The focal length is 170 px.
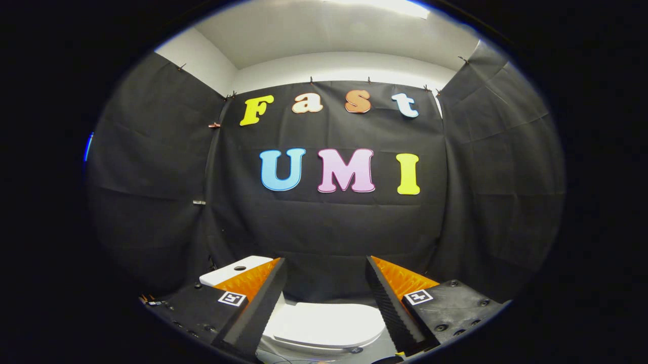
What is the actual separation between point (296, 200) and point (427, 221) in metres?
0.860

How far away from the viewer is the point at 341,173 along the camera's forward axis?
1.027m

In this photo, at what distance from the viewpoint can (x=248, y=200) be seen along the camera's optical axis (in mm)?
1012

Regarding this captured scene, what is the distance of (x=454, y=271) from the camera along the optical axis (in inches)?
27.30

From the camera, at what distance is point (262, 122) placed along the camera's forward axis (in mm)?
1154

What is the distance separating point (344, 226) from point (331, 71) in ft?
5.345

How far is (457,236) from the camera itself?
30.74 inches

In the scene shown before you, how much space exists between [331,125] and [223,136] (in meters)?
0.915

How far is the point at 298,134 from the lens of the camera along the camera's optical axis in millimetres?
1109

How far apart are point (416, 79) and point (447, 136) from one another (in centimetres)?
85.7

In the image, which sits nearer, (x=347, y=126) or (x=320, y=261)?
(x=320, y=261)

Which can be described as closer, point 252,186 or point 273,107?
point 252,186

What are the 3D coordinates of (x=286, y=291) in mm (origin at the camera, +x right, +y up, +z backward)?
(-299, -829, -921)

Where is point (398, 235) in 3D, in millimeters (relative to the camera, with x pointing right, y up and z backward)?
(433, -334, -938)

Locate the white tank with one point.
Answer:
(233, 270)

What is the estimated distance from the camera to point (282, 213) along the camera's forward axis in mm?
992

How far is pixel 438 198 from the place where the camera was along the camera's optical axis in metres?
0.956
